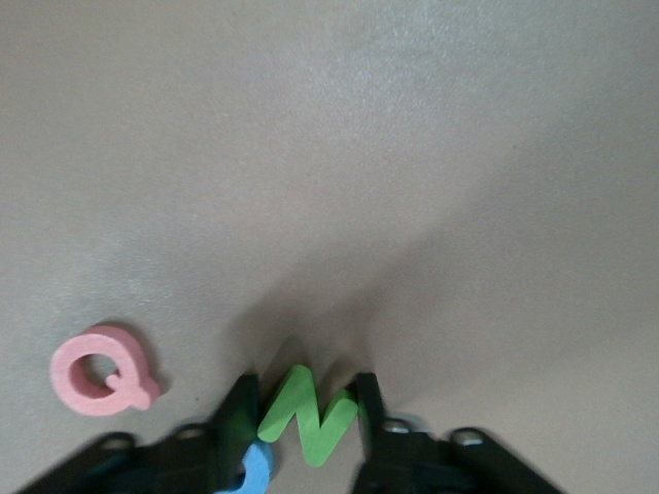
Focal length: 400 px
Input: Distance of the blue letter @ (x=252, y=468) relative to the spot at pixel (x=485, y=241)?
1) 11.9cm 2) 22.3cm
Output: 1
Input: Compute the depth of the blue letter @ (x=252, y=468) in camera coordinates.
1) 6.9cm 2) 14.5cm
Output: 2
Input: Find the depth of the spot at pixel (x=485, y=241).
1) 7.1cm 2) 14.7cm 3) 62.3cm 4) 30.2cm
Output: 2
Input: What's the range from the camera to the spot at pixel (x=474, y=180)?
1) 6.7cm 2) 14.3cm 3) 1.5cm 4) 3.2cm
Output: 2
